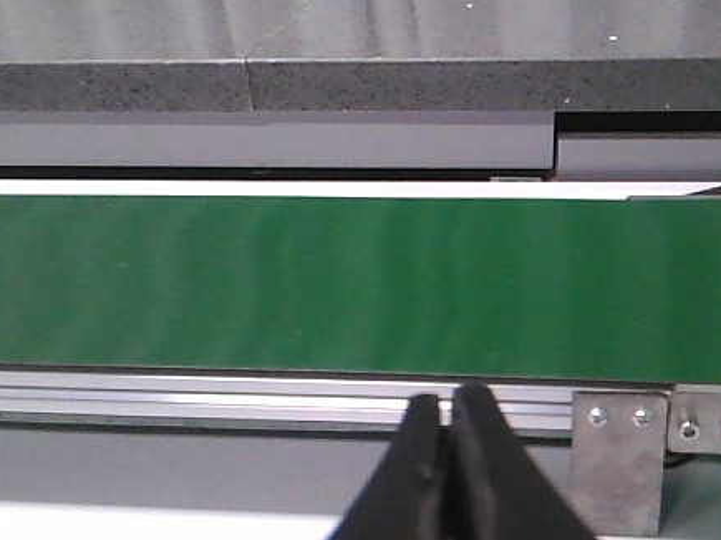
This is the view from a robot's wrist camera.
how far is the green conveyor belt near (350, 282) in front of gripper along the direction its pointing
9.0 inches
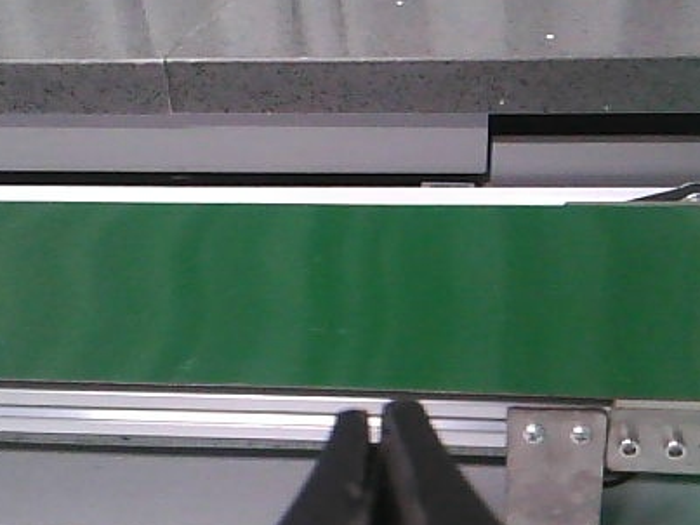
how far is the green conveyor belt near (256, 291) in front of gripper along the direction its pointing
9.1 inches
